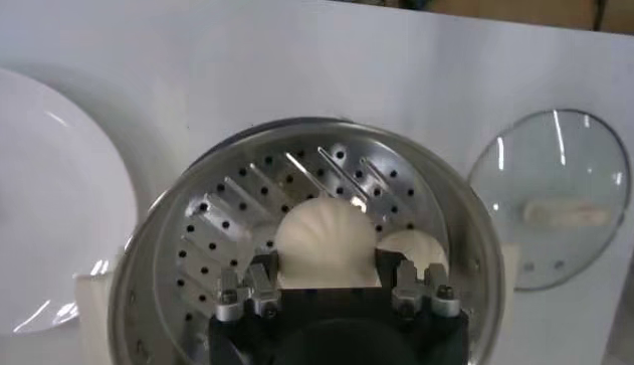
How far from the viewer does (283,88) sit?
0.419m

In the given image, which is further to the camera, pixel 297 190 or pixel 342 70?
pixel 342 70

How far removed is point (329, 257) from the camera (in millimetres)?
228

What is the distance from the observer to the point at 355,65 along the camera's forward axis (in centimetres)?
42.7

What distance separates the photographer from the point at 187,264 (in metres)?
0.299

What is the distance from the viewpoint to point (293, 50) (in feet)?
1.349

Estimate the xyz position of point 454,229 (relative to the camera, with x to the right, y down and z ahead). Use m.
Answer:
(0.127, 0.044, 0.304)

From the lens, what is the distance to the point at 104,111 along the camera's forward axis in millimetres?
393

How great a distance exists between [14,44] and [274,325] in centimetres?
43.9

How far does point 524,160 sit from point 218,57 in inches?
17.99

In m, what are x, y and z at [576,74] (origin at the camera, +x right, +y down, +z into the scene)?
(0.378, -0.157, 0.478)

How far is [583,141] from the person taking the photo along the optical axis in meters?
0.502

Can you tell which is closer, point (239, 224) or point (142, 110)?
point (239, 224)

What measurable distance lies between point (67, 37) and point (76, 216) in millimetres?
208

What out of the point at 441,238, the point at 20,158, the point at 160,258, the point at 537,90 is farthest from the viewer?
the point at 537,90

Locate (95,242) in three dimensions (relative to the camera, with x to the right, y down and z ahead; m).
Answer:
(-0.278, 0.076, 0.413)

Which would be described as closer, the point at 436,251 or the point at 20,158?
the point at 436,251

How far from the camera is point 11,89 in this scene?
14.15 inches

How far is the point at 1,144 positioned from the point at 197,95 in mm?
226

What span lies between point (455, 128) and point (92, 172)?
1.553 ft

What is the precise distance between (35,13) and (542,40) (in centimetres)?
62.8

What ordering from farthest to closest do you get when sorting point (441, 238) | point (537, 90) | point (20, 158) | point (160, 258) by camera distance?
point (537, 90), point (20, 158), point (441, 238), point (160, 258)

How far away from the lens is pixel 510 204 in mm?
506
